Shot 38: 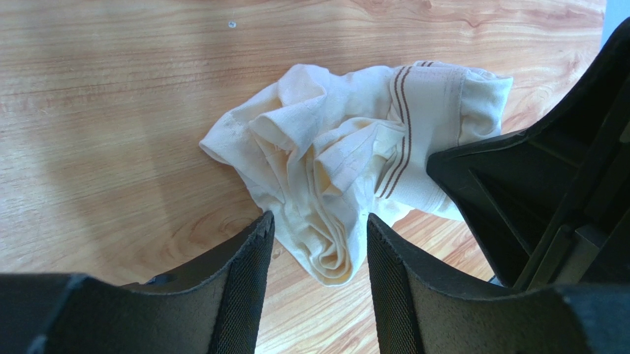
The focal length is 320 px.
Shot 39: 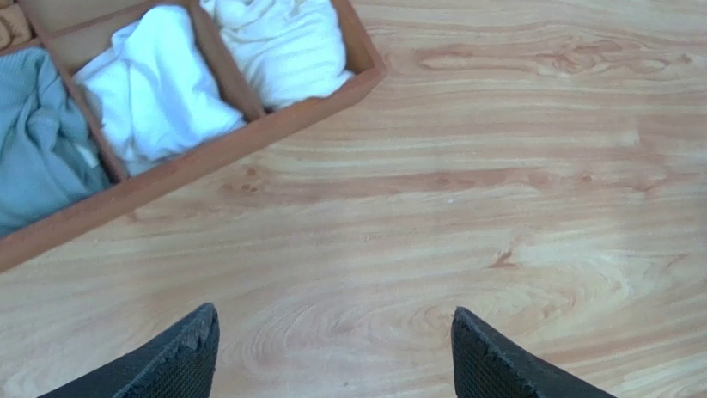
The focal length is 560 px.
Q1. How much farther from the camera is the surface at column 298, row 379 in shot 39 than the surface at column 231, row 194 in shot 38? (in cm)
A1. 20.2

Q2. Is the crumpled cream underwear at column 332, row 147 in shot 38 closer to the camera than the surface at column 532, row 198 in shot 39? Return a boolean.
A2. True

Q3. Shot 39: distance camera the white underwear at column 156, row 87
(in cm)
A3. 31.5

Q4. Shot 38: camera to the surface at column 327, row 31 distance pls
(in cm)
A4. 15.6

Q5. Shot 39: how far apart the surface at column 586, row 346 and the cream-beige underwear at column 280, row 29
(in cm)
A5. 32.3

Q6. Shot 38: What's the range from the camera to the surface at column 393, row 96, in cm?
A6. 16.1

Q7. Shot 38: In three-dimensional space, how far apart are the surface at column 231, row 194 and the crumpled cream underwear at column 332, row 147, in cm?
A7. 4.9

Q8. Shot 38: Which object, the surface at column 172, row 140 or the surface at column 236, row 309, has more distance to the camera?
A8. surface at column 172, row 140

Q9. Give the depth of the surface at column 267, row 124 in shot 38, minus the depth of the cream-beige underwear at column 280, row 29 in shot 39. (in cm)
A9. -20.7

